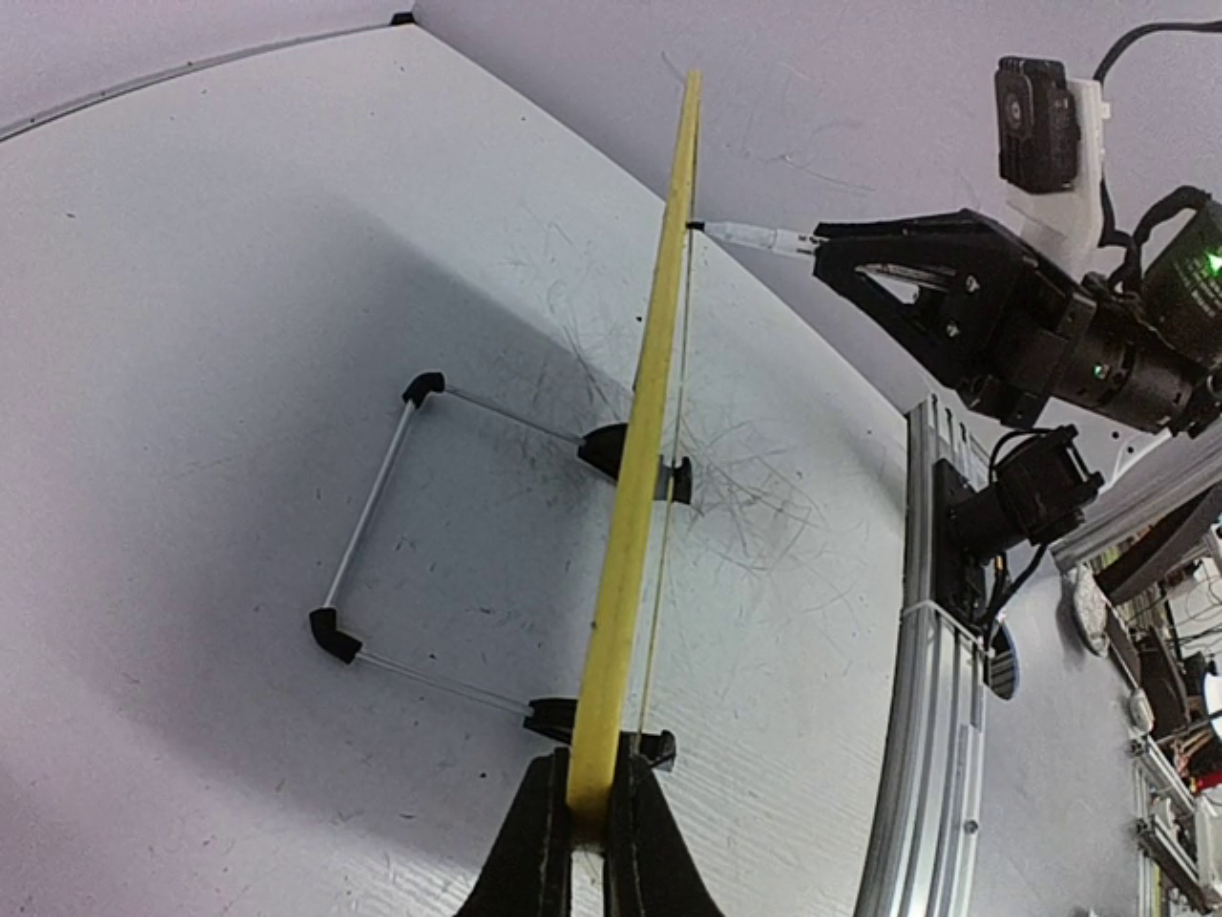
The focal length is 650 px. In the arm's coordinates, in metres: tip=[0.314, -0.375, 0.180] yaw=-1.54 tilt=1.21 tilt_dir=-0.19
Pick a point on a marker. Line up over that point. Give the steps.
Marker: at (791, 243)
Going straight down, the gripper lands at: (368, 836)
Gap right in the image ≈ 0.081 m
Gap up in the image ≈ 0.199 m
Image right, in the arm's axes = (cos(yaw), sin(yaw)) = (cos(-1.54), sin(-1.54)) = (0.031, -1.000)
Image up, in the arm's axes = (-sin(yaw), cos(yaw)) = (1.000, 0.031)
Move = gap right * image right + gap up * image up = 0.081 * (0.031, -1.000) + 0.199 * (1.000, 0.031) = (0.202, -0.075) m
Goal = tip + move = (0.314, -0.375) + (0.202, -0.075) = (0.516, -0.450) m
Distance to move = sqrt(0.202^2 + (-0.075)^2) = 0.215 m
Lined up already (within 0.02 m)? 0.215 >= 0.02, so no
